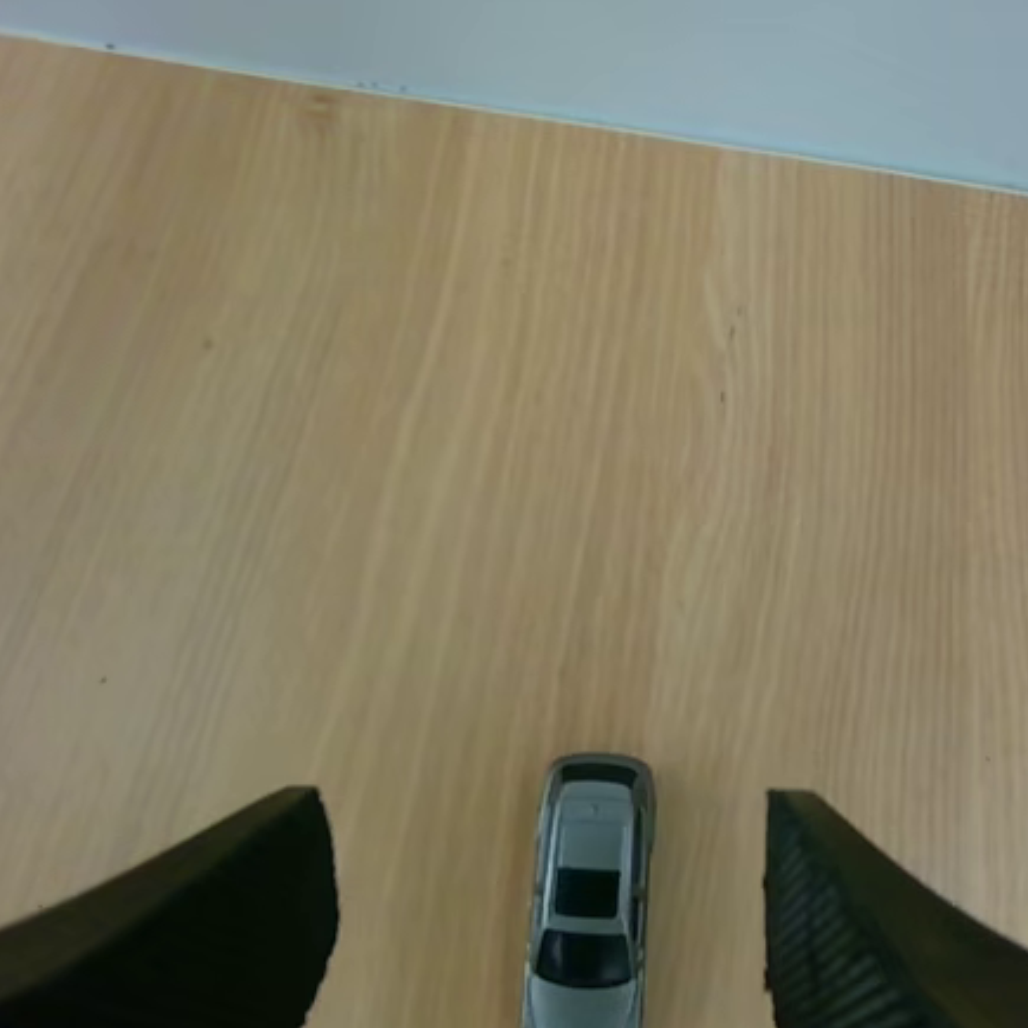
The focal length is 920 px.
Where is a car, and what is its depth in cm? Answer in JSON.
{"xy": [589, 939], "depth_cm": 19.4}
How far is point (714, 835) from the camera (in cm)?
22.3
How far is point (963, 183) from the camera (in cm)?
30.3
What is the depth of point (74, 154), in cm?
28.2
